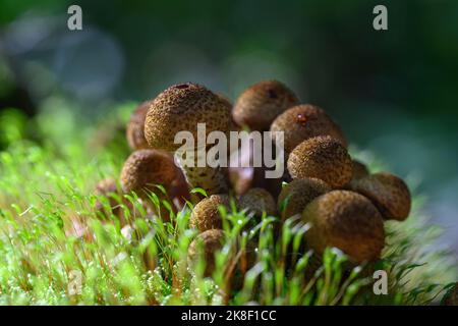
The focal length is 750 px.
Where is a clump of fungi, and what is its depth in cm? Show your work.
Pixel: (305, 175)
Edges: (128, 129), (406, 212)
Size in pixels = √((406 - 128)² + (212 - 129)²) = 290 px
Actual size ≈ 9.0 cm
Depth = focal length · actual size / size in pixels = 750 · 9.0 / 290 = 23.3 cm
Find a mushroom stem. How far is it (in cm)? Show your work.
Pixel: (202, 171)
Edges: (175, 152), (227, 191)
Size in pixels = √((227 - 175)² + (191 - 152)²) = 65 px
Actual size ≈ 2.1 cm
Depth = focal length · actual size / size in pixels = 750 · 2.1 / 65 = 24.2 cm
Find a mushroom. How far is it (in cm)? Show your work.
Pixel: (187, 118)
Edges: (172, 86), (214, 193)
Size in pixels = √((214 - 172)² + (193 - 86)²) = 115 px
Actual size ≈ 3.5 cm
Depth = focal length · actual size / size in pixels = 750 · 3.5 / 115 = 22.8 cm
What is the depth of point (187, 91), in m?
0.230
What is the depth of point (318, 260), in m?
0.219
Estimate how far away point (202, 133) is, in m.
0.231
